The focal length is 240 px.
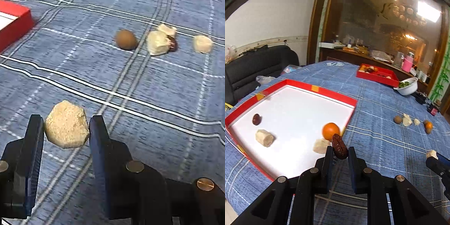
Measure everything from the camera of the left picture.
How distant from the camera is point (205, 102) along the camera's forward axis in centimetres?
22.7

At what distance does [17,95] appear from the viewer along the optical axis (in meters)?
0.222

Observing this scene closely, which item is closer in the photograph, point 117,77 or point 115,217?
point 115,217

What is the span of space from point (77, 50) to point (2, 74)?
0.094m

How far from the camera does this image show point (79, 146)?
0.117 metres

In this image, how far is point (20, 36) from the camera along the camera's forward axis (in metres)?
0.284

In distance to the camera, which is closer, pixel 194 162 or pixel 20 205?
pixel 20 205

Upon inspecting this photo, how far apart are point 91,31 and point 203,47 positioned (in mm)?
148

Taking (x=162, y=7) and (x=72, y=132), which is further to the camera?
(x=162, y=7)

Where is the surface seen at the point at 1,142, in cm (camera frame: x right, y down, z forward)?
(-9.5, 3.0, 18.8)

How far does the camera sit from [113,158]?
9.2 cm

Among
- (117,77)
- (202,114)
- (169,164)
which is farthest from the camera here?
(117,77)

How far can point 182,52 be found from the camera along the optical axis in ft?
0.898

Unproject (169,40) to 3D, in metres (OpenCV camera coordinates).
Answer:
(0.067, -0.079, 0.257)

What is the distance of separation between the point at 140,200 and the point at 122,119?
5.65 inches

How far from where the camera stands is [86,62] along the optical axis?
10.15 inches

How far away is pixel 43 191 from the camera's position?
0.167m

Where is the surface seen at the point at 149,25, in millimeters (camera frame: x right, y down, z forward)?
(54, -117, 306)

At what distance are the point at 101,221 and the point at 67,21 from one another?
264 millimetres

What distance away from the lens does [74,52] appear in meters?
0.267

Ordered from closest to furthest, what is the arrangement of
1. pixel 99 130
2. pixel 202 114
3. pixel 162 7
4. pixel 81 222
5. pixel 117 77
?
pixel 99 130 < pixel 81 222 < pixel 202 114 < pixel 117 77 < pixel 162 7

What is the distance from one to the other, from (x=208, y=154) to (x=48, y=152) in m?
0.135

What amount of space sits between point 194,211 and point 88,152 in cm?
13.0
